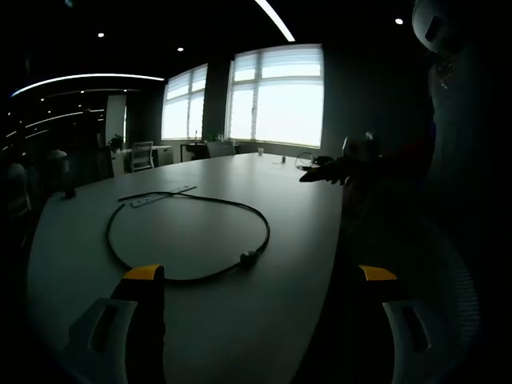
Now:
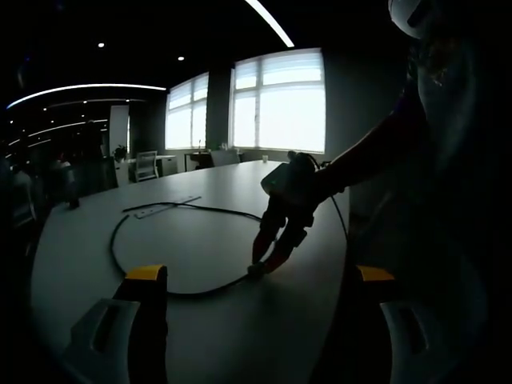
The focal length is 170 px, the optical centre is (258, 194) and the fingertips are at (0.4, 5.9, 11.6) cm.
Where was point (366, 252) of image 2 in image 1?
[357, 247]
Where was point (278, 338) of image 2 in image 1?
[270, 325]
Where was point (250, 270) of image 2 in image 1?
[242, 258]
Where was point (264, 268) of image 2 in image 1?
[256, 256]
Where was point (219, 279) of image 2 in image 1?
[213, 266]
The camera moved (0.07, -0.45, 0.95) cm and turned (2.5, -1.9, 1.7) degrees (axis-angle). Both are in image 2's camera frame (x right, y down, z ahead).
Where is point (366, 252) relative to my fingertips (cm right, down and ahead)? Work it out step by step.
In image 1: (357, 247)
Lens distortion: too large to triangulate
Estimated depth: about 26.8 cm
Right of the camera: about 20.8 cm
Down from the camera: about 11.3 cm
Offset = (right, down, depth) - fingertips = (20.8, 11.3, 26.8) - (0.4, 5.9, 11.6) = (20.4, 5.4, 15.2) cm
Between the fingers? no
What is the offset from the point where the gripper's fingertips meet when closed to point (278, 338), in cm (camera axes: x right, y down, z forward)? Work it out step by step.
In image 1: (270, 325)
Lens distortion: too large to triangulate
Estimated depth: about 15.5 cm
Right of the camera: about 2.5 cm
Down from the camera: about 18.3 cm
Offset = (right, down, depth) - fingertips = (2.5, 18.3, 15.5) - (0.4, 5.9, 11.6) = (2.1, 12.4, 3.9) cm
Between the fingers? no
